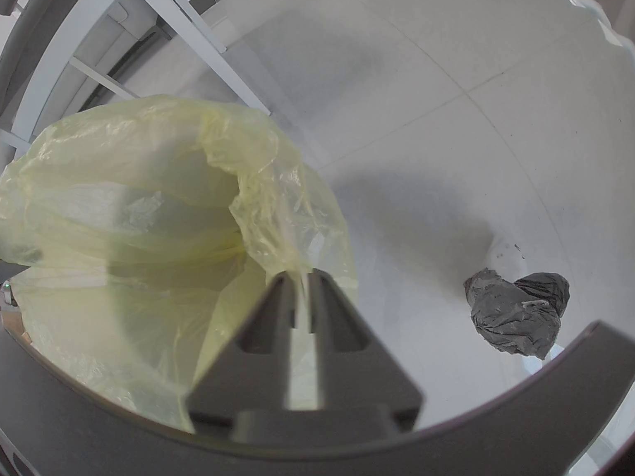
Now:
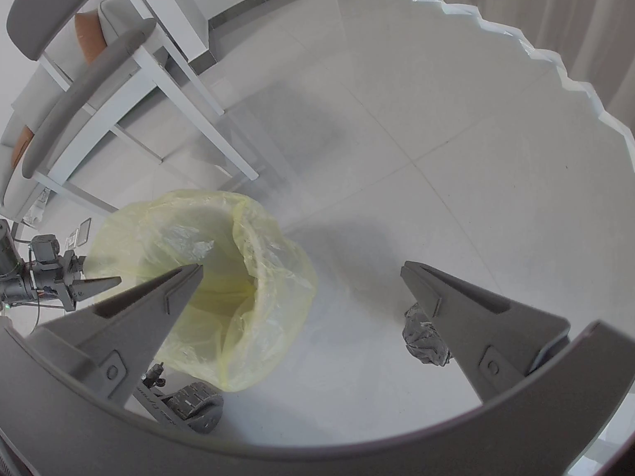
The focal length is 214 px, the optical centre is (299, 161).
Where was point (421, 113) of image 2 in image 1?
[468, 40]
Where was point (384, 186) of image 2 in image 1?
[434, 120]
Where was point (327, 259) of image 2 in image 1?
[365, 213]
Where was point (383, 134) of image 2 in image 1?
[426, 60]
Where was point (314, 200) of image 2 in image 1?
[344, 138]
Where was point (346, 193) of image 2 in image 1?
[385, 129]
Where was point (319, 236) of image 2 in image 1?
[353, 183]
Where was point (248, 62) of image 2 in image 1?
out of view
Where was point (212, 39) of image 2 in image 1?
out of view
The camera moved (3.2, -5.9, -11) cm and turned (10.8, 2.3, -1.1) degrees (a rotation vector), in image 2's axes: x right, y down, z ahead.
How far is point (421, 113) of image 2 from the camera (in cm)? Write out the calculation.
Match in image 1: (468, 40)
Lens distortion: too large to triangulate
Estimated depth ≈ 52.8 cm
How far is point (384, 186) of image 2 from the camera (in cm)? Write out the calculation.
Match in image 1: (434, 120)
Lens distortion: too large to triangulate
Estimated depth ≈ 46.6 cm
